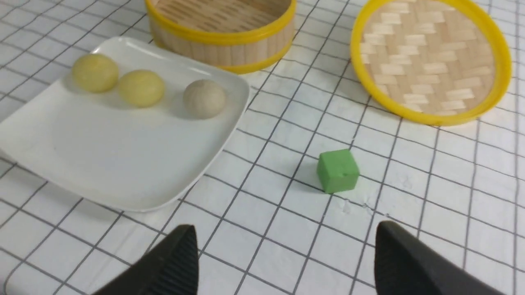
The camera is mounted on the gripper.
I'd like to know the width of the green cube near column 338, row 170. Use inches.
Somewhere near 1.8 inches.
